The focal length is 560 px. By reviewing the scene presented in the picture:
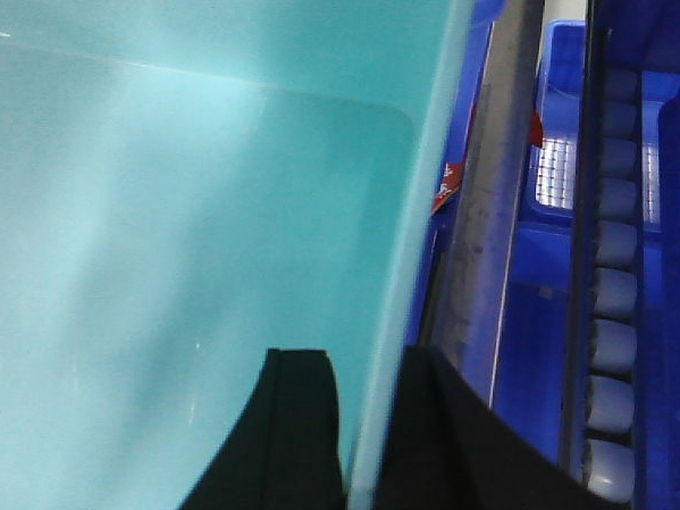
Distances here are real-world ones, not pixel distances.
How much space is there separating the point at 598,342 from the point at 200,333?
0.235 m

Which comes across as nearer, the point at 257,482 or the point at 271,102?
the point at 257,482

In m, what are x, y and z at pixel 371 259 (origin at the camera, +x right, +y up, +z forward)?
(0.012, -0.002, 0.209)

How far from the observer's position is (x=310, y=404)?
0.095 m

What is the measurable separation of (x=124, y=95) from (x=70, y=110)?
2.1 cm

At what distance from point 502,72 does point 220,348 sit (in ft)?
0.946

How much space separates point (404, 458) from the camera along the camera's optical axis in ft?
0.275

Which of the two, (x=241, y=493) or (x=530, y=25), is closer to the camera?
(x=241, y=493)

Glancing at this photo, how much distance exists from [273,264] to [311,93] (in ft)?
0.234

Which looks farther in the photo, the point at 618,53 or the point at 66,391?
the point at 618,53

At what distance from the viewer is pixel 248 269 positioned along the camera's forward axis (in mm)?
214

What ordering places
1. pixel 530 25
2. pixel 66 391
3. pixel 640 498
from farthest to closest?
pixel 530 25
pixel 640 498
pixel 66 391

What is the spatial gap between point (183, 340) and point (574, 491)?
16.8cm

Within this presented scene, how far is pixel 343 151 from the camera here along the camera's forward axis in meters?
0.218

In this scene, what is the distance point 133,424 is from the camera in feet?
0.682

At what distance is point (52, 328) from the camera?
0.695 ft

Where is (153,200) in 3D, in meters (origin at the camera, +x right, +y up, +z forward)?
(-0.071, 0.021, 0.215)

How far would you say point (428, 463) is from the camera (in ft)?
0.272

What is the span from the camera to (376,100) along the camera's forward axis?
0.224m

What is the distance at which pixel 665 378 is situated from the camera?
0.340 meters

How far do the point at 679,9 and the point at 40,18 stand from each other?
1.311ft

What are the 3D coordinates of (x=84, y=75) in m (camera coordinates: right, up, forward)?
(-0.102, 0.072, 0.226)

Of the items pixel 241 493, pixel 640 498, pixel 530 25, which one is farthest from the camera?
pixel 530 25
